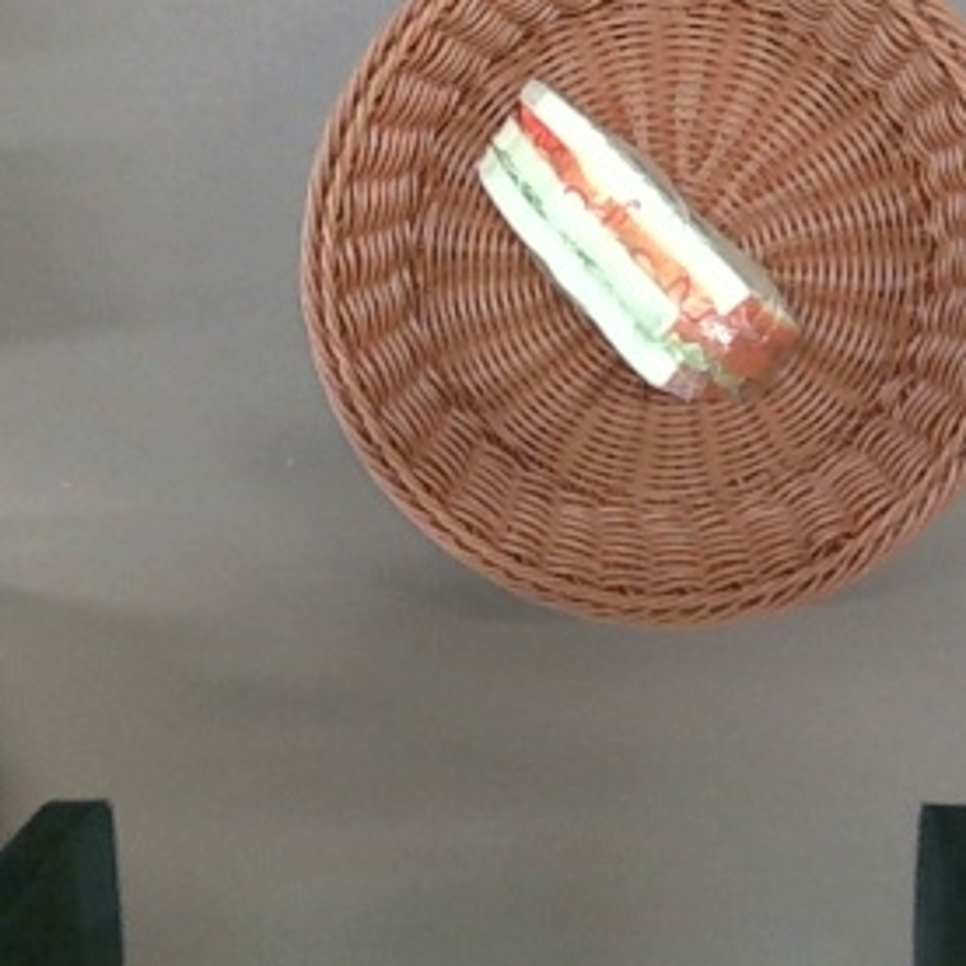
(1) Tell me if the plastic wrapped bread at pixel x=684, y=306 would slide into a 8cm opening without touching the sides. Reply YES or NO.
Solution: YES.
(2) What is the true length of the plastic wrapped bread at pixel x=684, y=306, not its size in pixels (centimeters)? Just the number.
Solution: 14
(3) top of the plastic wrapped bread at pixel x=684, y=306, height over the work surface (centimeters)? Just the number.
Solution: 13
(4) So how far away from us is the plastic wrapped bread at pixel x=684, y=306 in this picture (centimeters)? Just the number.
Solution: 47
